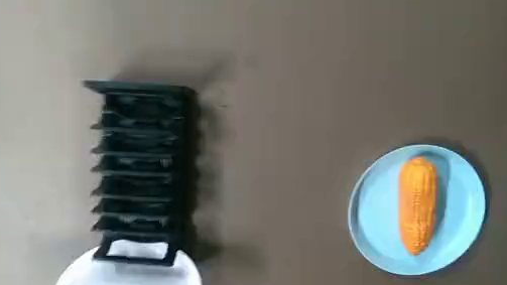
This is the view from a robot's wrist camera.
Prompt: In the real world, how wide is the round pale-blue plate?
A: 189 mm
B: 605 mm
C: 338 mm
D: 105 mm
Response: A

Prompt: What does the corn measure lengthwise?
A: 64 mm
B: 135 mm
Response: B

